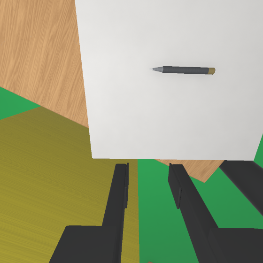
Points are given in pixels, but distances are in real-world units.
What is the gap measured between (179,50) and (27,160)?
636 millimetres

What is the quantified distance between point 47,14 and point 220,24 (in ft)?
0.888

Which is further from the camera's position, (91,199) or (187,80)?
(91,199)

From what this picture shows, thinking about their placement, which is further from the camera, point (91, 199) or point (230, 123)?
point (91, 199)

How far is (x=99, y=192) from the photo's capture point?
24.05 inches

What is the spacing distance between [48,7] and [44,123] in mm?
733

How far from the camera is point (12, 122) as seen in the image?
72.3 cm

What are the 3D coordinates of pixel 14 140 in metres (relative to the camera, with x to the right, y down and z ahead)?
(-0.498, 0.039, 0.633)

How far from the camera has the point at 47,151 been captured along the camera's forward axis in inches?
26.44

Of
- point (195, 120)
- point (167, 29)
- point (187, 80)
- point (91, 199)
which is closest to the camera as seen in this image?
point (167, 29)

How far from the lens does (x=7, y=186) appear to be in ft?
1.515

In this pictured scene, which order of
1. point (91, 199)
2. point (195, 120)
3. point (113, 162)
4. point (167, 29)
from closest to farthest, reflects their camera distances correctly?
point (167, 29) < point (195, 120) < point (91, 199) < point (113, 162)

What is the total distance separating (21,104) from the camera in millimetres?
1034

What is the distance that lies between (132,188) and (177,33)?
66.0cm

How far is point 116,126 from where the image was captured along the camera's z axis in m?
0.295

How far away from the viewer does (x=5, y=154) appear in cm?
55.2

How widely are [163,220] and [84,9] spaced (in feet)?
5.232

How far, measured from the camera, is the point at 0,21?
238 mm

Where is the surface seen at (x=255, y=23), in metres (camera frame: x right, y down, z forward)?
(0.191, -0.167, 0.229)

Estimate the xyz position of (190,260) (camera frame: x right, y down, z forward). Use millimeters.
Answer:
(633, 1385, 1595)

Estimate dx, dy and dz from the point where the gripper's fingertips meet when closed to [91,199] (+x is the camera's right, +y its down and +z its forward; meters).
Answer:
(-0.164, 0.229, 0.460)

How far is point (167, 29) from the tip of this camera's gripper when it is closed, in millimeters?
235

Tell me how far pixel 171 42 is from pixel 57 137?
74.1cm

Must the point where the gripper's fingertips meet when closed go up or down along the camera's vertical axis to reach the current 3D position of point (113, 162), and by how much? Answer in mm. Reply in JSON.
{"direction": "down", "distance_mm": 146}

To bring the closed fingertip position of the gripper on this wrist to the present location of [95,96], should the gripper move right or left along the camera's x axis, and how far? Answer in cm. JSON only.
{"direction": "left", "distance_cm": 7.9}

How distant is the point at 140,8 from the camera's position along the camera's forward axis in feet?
0.743

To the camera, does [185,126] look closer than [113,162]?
Yes
